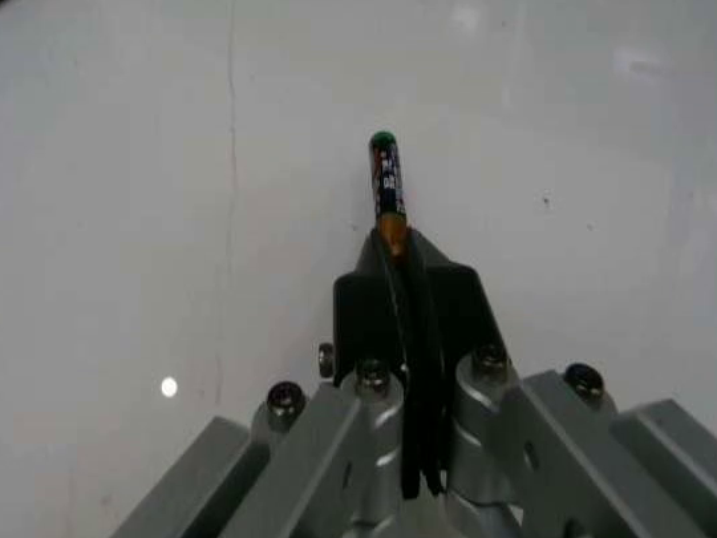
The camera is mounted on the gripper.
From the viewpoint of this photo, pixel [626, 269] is 138 millimeters away.
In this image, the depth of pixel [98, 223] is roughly 144 millimeters.
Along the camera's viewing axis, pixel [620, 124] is 175 millimeters out.
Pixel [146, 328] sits 124 millimeters from the camera.
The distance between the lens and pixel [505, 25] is 212 millimeters.
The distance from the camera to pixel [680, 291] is 134 millimeters.
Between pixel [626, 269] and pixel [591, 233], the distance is 14 millimeters.
